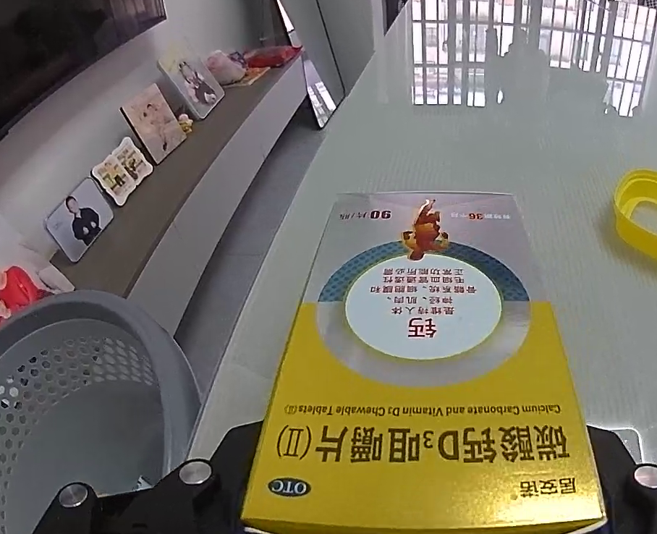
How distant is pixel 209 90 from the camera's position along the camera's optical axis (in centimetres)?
134.7

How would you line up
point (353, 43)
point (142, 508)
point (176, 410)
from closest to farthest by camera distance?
1. point (142, 508)
2. point (176, 410)
3. point (353, 43)

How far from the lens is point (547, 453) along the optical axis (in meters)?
0.068

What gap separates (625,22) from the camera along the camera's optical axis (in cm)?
58.3

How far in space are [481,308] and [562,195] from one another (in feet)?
0.613

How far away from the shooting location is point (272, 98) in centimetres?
145.0

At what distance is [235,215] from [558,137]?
4.376 ft

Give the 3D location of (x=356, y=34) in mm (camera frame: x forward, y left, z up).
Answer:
(2021, -92, 1168)

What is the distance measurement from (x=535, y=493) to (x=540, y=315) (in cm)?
4.7

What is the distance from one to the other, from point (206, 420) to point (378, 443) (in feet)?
0.409

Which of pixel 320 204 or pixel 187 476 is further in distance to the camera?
pixel 320 204

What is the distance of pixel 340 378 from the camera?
92mm

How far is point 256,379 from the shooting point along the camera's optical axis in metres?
0.191

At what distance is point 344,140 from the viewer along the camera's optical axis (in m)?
0.328

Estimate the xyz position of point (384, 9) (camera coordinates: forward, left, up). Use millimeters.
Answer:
(2293, -260, 1520)

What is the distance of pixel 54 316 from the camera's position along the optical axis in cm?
28.9

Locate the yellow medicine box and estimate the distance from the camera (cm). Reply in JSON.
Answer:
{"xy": [424, 370], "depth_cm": 9.0}

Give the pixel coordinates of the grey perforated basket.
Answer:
[55,427]

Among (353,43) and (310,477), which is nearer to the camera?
(310,477)
